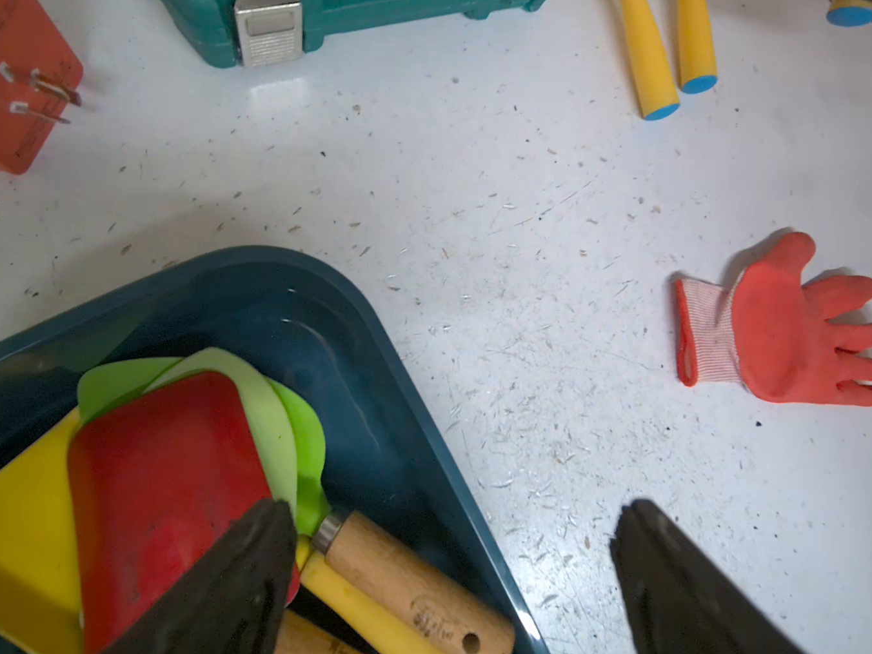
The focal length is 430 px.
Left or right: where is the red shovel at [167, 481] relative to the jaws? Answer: Left
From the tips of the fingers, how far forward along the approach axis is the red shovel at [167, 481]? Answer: 0.047 meters
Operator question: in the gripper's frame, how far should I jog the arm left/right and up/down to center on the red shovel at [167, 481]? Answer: Left 0.106 meters and down 0.047 meters
